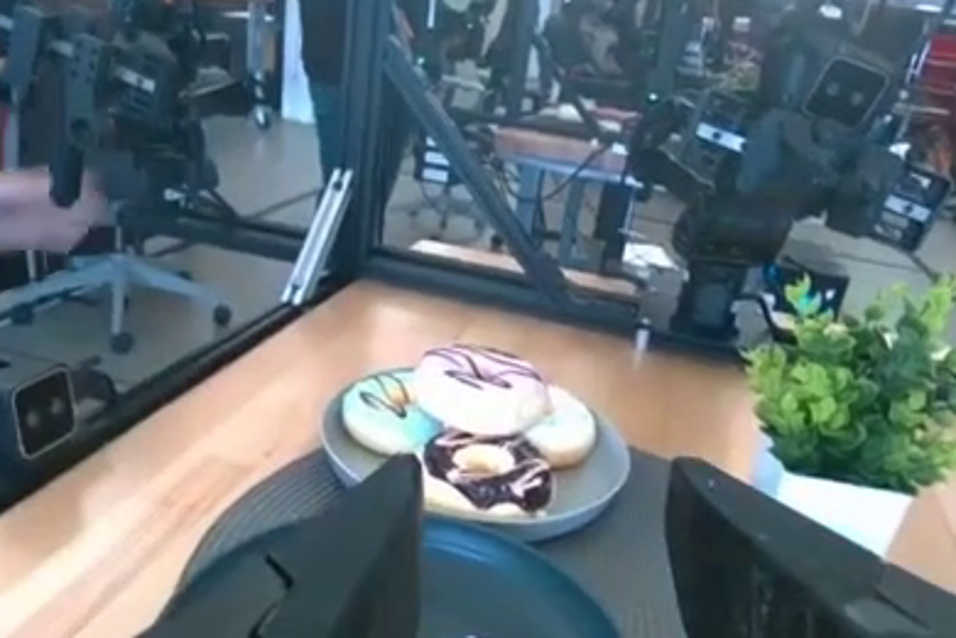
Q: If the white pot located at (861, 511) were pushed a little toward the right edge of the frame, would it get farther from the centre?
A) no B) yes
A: B)
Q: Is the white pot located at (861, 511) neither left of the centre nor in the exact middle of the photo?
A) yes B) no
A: A)
